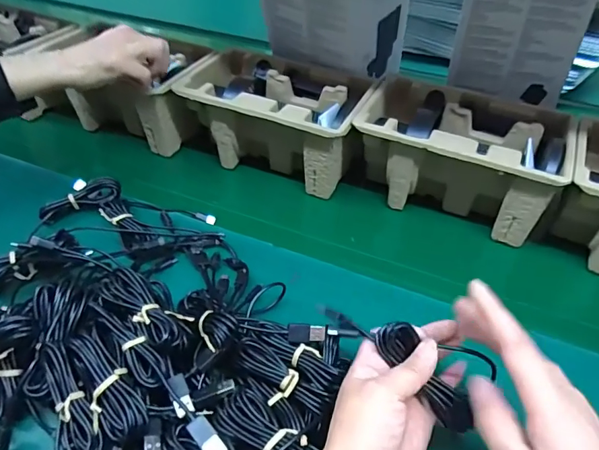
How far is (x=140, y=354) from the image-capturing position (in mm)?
348

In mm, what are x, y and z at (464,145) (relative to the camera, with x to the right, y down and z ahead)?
(173, -83, 475)

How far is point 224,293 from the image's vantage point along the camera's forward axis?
42.3 cm

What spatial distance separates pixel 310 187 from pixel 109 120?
32.2 centimetres

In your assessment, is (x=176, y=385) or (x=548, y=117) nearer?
(x=176, y=385)

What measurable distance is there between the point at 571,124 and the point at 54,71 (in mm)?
563

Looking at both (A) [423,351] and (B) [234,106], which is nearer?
(A) [423,351]

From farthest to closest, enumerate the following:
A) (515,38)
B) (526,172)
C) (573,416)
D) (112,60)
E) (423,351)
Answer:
(515,38)
(112,60)
(526,172)
(423,351)
(573,416)

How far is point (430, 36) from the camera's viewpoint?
2.877 feet

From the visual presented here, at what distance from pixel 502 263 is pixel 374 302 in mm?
173

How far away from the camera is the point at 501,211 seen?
1.631 feet

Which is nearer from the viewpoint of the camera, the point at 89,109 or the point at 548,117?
the point at 548,117

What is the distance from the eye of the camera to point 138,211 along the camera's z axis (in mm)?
547

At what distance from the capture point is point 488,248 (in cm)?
54.0

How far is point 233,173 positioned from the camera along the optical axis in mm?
615

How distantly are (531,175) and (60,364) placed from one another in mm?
442

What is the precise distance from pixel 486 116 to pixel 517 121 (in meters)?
0.038

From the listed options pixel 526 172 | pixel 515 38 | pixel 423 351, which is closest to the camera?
pixel 423 351

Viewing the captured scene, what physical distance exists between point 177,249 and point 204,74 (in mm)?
247

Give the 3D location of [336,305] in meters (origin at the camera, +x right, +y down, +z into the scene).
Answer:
(0.039, 0.083, 0.466)

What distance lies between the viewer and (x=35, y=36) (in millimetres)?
662

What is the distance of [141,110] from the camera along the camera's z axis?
58.0 cm

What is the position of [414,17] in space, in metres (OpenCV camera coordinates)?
(0.217, -0.392, 0.854)
